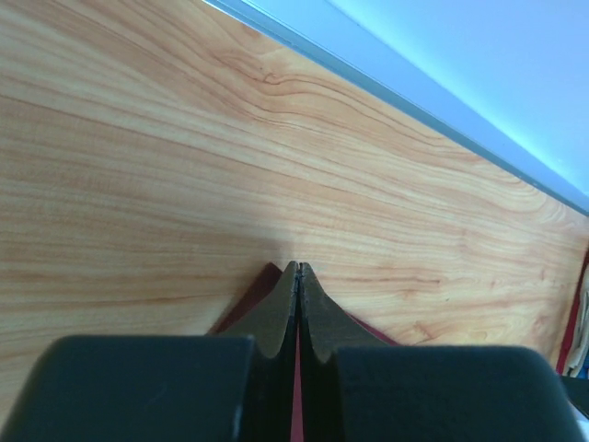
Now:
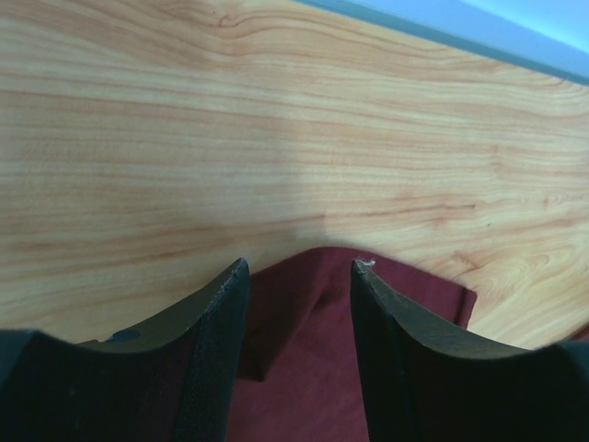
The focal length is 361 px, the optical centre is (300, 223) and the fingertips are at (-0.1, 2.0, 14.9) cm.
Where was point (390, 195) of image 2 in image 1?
[375, 263]
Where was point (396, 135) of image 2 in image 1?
[390, 209]
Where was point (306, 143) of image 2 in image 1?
[314, 205]
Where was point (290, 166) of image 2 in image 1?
[297, 225]
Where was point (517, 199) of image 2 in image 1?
[472, 279]
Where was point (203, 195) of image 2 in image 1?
[212, 242]
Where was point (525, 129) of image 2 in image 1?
[488, 218]
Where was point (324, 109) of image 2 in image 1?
[336, 175]
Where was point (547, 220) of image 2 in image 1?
[490, 300]
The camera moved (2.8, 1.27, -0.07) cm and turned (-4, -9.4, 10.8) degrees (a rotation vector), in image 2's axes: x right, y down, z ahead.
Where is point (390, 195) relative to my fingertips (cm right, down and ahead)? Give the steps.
Same point in image 1: (375, 263)
Lens distortion: small
Corrected for the turn = (375, 263) rotated by (4, 9.4, -10.8) degrees = (443, 218)
Parallax in x = 443 − 390 = 53 px
Pixels from centre = 443 − 300 = 143 px
Depth = (focal length × move right − pixels from centre × move ahead) ÷ parallax = (361 × 2.8 − 143 × (-0.07)) ÷ 53 = (1010.8 − (-10.01)) ÷ 53 = 1020.81 ÷ 53 = 19.3 cm
Right of the camera = (x − centre x) × depth ÷ focal length = (390 − 300) × 19.3 ÷ 361 = 4.8 cm
Down from the camera = (y − centre y) × depth ÷ focal length = (195 − 223) × 19.3 ÷ 361 = -1.5 cm
Offset = (right, down, depth) − fingertips = (4.8, -1.5, 19.3) − (-0.1, 2.0, 14.9) = (4.9, -3.5, 4.4) cm
Between the fingers? no
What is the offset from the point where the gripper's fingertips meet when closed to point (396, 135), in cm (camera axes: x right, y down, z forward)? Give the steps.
Same point in image 1: (390, 209)
Lens distortion: small
Corrected for the turn = (390, 209) rotated by (4, 9.4, -10.8) degrees = (450, 159)
Parallax in x = 450 − 396 = 54 px
Pixels from centre = 450 − 300 = 150 px
Depth = (focal length × move right − pixels from centre × move ahead) ÷ parallax = (361 × 2.8 − 150 × (-0.07)) ÷ 54 = (1010.8 − (-10.5)) ÷ 54 = 1021.3 ÷ 54 = 18.9 cm
Right of the camera = (x − centre x) × depth ÷ focal length = (396 − 300) × 18.9 ÷ 361 = 5.0 cm
Down from the camera = (y − centre y) × depth ÷ focal length = (135 − 223) × 18.9 ÷ 361 = -4.6 cm
Offset = (right, down, depth) − fingertips = (5.0, -4.6, 18.9) − (-0.1, 2.0, 14.9) = (5.1, -6.6, 4.0) cm
Between the fingers? no
